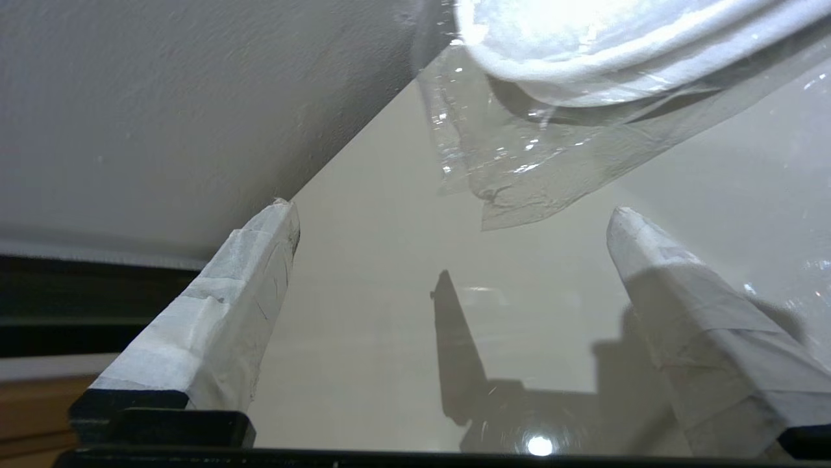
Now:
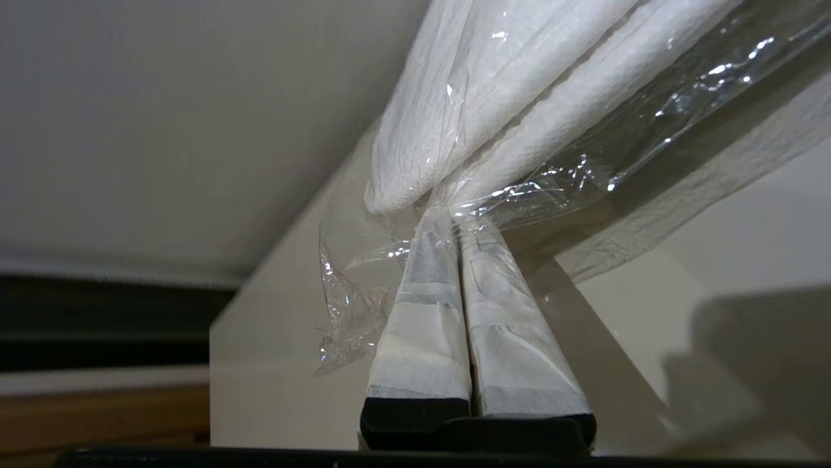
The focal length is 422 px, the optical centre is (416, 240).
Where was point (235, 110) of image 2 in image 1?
[230, 96]
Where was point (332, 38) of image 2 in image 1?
[335, 33]
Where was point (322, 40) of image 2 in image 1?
[325, 34]
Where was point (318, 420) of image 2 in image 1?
[307, 398]
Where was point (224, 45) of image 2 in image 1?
[228, 32]
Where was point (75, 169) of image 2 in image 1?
[52, 147]
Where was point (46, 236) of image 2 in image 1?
[7, 216]
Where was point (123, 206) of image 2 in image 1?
[99, 186]
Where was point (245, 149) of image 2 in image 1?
[235, 134]
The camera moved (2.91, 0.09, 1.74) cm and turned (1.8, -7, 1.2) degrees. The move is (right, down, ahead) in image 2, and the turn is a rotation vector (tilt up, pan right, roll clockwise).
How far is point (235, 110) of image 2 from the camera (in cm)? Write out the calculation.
Match in image 1: (230, 96)
Lens distortion: small
Without the rotation = (230, 96) rotated by (-1.8, 7, -1.2) degrees = (288, 120)
Parallax in x = 288 − 235 = 53 px
Pixels from centre = 288 − 416 = -128 px
Depth = (focal length × move right − pixels from centre × move ahead) ÷ parallax = (422 × 2.91 − (-128) × 1.74) ÷ 53 = (1228.02 − (-222.72)) ÷ 53 = 1450.74 ÷ 53 = 27.4 cm
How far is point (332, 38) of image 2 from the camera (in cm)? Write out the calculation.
Match in image 1: (335, 33)
Lens distortion: small
Without the rotation = (335, 33) rotated by (-1.8, 7, -1.2) degrees = (384, 54)
Parallax in x = 384 − 332 = 52 px
Pixels from centre = 384 − 416 = -32 px
Depth = (focal length × move right − pixels from centre × move ahead) ÷ parallax = (422 × 2.91 − (-32) × 1.74) ÷ 52 = (1228.02 − (-55.68)) ÷ 52 = 1283.7 ÷ 52 = 24.7 cm
